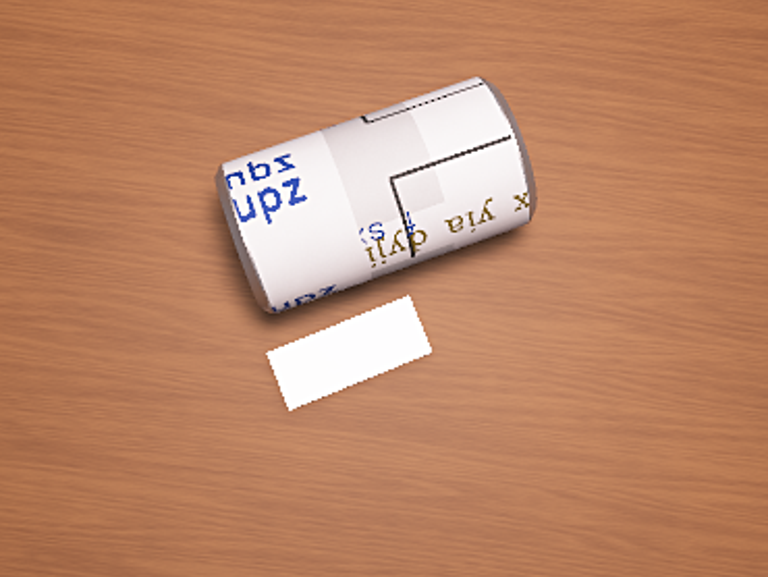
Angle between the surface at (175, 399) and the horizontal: 0 deg
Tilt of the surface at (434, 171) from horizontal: 8 deg
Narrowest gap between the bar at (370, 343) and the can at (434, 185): 2 cm
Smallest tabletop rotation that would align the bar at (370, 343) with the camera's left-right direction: 22 deg
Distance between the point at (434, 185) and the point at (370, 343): 9 cm
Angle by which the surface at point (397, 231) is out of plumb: 49 deg
